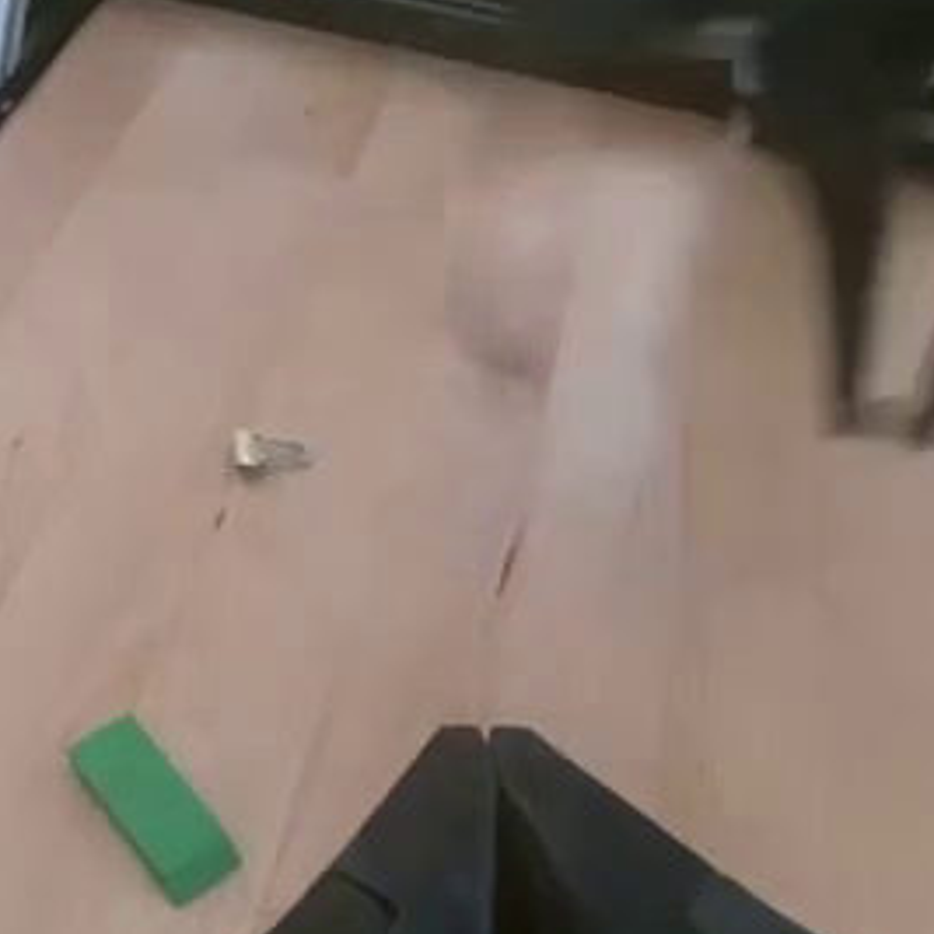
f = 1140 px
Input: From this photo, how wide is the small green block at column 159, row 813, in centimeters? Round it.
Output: 2 centimeters
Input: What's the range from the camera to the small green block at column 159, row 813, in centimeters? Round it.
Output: 28 centimeters
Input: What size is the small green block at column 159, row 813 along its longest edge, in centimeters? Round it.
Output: 5 centimeters
